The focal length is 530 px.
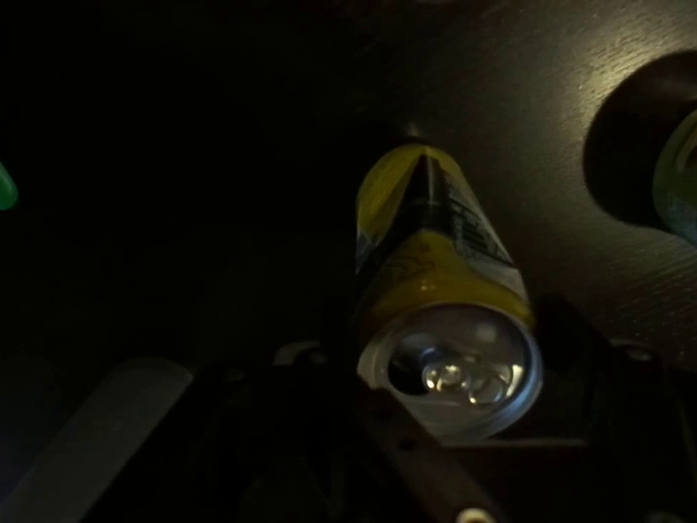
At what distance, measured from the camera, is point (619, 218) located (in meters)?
0.28

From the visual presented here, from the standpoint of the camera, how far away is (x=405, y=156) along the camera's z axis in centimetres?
24.5

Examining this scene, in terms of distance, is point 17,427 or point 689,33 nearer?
point 689,33

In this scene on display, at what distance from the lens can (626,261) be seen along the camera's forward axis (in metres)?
0.29

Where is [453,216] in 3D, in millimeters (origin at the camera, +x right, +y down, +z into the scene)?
(37, -16, 189)

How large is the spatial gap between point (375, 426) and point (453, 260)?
81 mm

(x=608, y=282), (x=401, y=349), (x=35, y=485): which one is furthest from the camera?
(x=608, y=282)

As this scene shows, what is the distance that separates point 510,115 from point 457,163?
0.03 meters

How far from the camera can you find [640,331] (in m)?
0.32

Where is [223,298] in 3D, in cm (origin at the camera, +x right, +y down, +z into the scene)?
(-7.1, 2.1, 30.3)

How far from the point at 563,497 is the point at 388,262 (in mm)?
97

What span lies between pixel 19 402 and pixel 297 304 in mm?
192

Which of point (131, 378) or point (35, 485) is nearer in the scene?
point (35, 485)

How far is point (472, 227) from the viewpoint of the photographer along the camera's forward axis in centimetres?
18.9

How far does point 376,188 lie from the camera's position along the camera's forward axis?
0.24m

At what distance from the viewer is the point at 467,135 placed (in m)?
0.26

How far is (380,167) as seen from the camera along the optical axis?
9.97 inches
